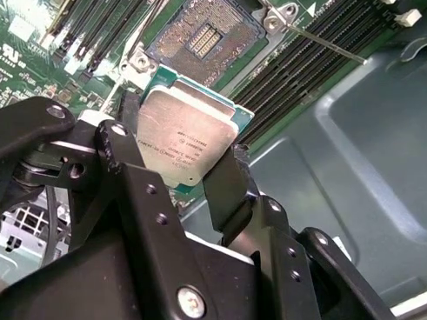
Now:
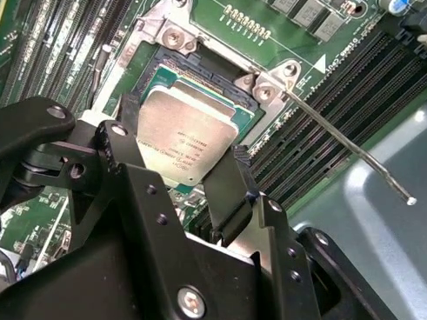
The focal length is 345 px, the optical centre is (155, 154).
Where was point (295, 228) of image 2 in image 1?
[275, 143]
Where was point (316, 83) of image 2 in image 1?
[306, 24]
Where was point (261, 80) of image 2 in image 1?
[271, 13]
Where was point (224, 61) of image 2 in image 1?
out of view
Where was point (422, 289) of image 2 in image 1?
[362, 159]
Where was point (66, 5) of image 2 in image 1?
out of view
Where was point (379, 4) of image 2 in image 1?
out of view
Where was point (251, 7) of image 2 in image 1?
out of view
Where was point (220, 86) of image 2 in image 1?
[242, 15]
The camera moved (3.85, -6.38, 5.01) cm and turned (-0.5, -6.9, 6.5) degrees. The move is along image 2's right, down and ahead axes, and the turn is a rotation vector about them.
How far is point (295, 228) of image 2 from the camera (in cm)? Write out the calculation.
In image 1: (275, 143)
Lens distortion: small
Corrected for the turn = (275, 143) rotated by (0.5, 6.9, -6.5) degrees = (321, 123)
Disparity in y = 123 − 228 = -105 px
Pixels from centre = 123 − 154 = -31 px
Depth = (focal length × move down − pixels from centre × move ahead) / disparity = (345 × (-6.38) − (-31) × 5.01) / (-105) = (-2201.1 − (-155.31)) / (-105) = -2045.79 / (-105) = 19.5 cm
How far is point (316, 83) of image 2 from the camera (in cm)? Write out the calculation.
In image 1: (306, 24)
Lens distortion: small
Corrected for the turn = (306, 24) rotated by (0.5, 6.9, -6.5) degrees = (342, -7)
Disparity in y = -7 − 83 = -90 px
Pixels from centre = -7 − 154 = -161 px
Depth = (focal length × move down − pixels from centre × move ahead) / disparity = (345 × (-6.38) − (-161) × 5.01) / (-90) = (-2201.1 − (-806.61)) / (-90) = -1394.49 / (-90) = 15.5 cm
